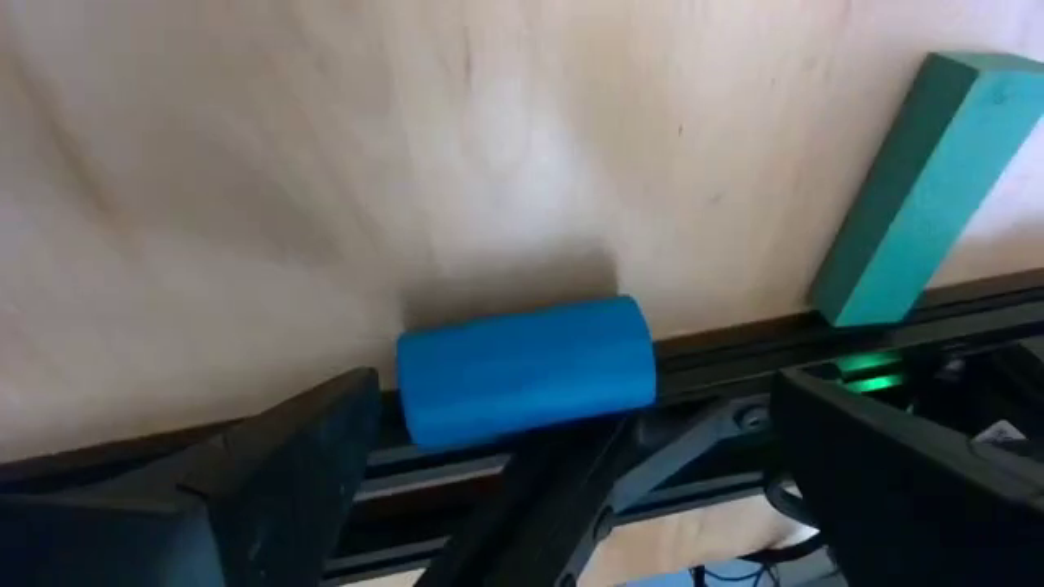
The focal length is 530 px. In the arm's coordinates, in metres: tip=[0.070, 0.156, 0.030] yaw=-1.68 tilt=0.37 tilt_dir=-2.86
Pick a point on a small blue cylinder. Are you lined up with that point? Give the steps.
Small blue cylinder: at (519, 372)
Going straight down, the gripper lands at: (545, 280)
Gap right in the image ≈ -0.010 m
Gap up in the image ≈ -0.010 m
Image right, in the arm's axes = (cos(yaw), sin(yaw)) = (cos(-1.68), sin(-1.68)) = (-0.109, -0.994)
Image up, in the arm's axes = (-sin(yaw), cos(yaw)) = (0.994, -0.109)
Move = gap right × image right + gap up × image up = -0.010 × (-0.109, -0.994) + (-0.010) × (0.994, -0.109) = (-0.009, 0.011) m
Goal = tip + move = (0.070, 0.156) + (-0.009, 0.011) = (0.061, 0.167) m
Distance to move = √((-0.009)² + 0.011²) = 0.014 m
Lined up (within 0.02 m)? 0.014 < 0.02, so yes
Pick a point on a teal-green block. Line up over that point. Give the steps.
Teal-green block: at (973, 106)
Going straight down, the gripper lands at: (545, 280)
Gap right in the image ≈ 0.090 m
Gap up in the image ≈ 0.044 m
Image right, in the arm's axes = (cos(yaw), sin(yaw)) = (cos(-1.68), sin(-1.68)) = (-0.109, -0.994)
Image up, in the arm's axes = (-sin(yaw), cos(yaw)) = (0.994, -0.109)
Move = gap right × image right + gap up × image up = 0.090 × (-0.109, -0.994) + 0.044 × (0.994, -0.109) = (0.034, -0.094) m
Goal = tip + move = (0.070, 0.156) + (0.034, -0.094) = (0.104, 0.062) m
Distance to move = √(0.034² + (-0.094)²) = 0.100 m
Lined up before moving (within 0.02 m)? 0.100 ≥ 0.02, so no
